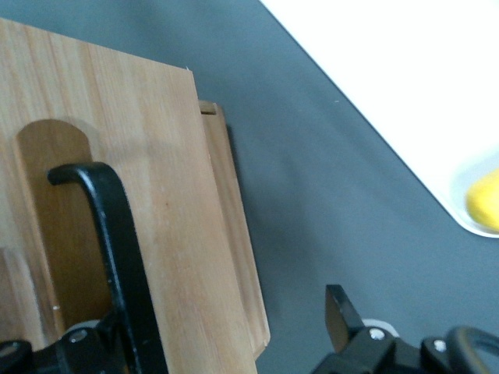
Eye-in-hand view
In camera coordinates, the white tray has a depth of 27.8cm.
